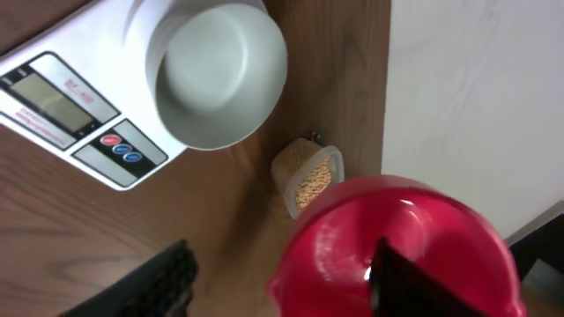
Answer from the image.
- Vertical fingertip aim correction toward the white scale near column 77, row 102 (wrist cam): up
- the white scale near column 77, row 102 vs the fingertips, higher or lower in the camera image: higher
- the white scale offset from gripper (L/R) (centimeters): 15.9 to the left
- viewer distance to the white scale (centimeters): 21.7
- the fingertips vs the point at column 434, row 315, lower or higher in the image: higher
